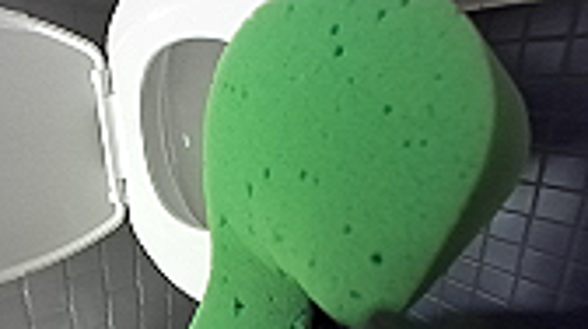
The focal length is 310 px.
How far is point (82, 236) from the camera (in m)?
0.458
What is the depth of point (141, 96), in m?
0.412
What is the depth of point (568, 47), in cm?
41.4
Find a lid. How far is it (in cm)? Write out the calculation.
Pixel: (61, 208)
Endpoints: (61, 29), (61, 257)
Apparent size = 257 - 29 = 228 px
True size ≈ 32.5 cm
Depth = focal length × true size / apparent size = 310 × 32.5 / 228 = 44.2 cm
